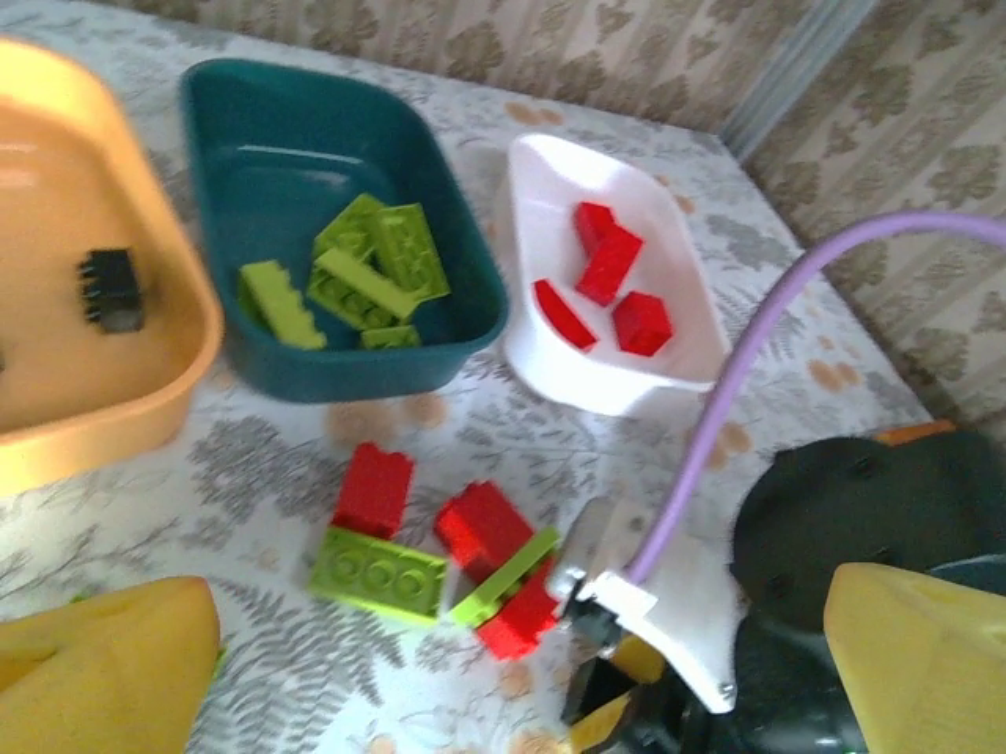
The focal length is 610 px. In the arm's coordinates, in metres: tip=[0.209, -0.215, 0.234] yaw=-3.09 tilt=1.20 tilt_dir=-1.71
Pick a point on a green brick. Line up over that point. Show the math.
Green brick: at (382, 577)
Spot straight below the gripper: below the picture
Error right in the picture ≈ 0.025 m
Error up in the picture ≈ 0.086 m
Picture right, in the arm's axes = (cos(yaw), sin(yaw)) = (cos(-3.09), sin(-3.09)) = (-0.999, -0.052)
Picture up, in the arm's axes = (-sin(yaw), cos(yaw)) = (0.052, -0.999)
Move = error right · picture right + error up · picture up = 0.025 · (-0.999, -0.052) + 0.086 · (0.052, -0.999) = (-0.021, -0.087) m
New position = tip + move = (0.209, -0.215) + (-0.021, -0.087) = (0.188, -0.302) m
Length of the move = √((-0.021)² + (-0.087)²) = 0.089 m
Already lined up (within 0.02 m)? 0.089 ≥ 0.02, so no
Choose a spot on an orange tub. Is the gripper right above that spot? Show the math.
Orange tub: at (71, 399)
Spot straight below the gripper: below the picture
Error right in the picture ≈ -0.136 m
Error up in the picture ≈ 0.148 m
Picture right, in the arm's axes = (cos(yaw), sin(yaw)) = (cos(-3.09), sin(-3.09)) = (-0.999, -0.052)
Picture up, in the arm's axes = (-sin(yaw), cos(yaw)) = (0.052, -0.999)
Move = error right · picture right + error up · picture up = -0.136 · (-0.999, -0.052) + 0.148 · (0.052, -0.999) = (0.144, -0.141) m
New position = tip + move = (0.209, -0.215) + (0.144, -0.141) = (0.353, -0.356) m
Length of the move = √(0.144² + (-0.141)²) = 0.202 m
Lined up (within 0.02 m)? 0.202 ≥ 0.02, so no
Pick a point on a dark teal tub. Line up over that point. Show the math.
Dark teal tub: at (288, 142)
Spot straight below the gripper: below the picture
Error right in the picture ≈ -0.090 m
Error up in the picture ≈ 0.386 m
Picture right, in the arm's axes = (cos(yaw), sin(yaw)) = (cos(-3.09), sin(-3.09)) = (-0.999, -0.052)
Picture up, in the arm's axes = (-sin(yaw), cos(yaw)) = (0.052, -0.999)
Move = error right · picture right + error up · picture up = -0.090 · (-0.999, -0.052) + 0.386 · (0.052, -0.999) = (0.110, -0.381) m
New position = tip + move = (0.209, -0.215) + (0.110, -0.381) = (0.319, -0.596) m
Length of the move = √(0.110² + (-0.381)²) = 0.397 m
Already lined up (within 0.02 m)? 0.397 ≥ 0.02, so no
